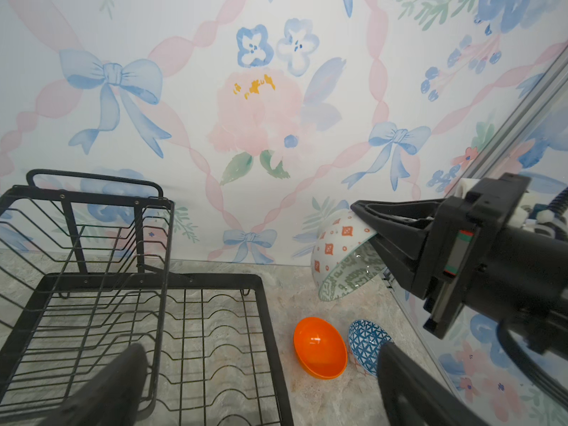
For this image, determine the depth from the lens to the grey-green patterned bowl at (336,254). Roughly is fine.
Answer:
Estimated at 218mm.
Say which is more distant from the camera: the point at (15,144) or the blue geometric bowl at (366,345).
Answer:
Looks like the blue geometric bowl at (366,345).
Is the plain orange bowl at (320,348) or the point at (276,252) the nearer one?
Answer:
The plain orange bowl at (320,348), it seems.
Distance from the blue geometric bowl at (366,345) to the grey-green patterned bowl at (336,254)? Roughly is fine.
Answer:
About 451mm, straight-line.
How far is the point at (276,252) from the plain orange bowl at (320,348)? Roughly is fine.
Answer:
Around 257mm.
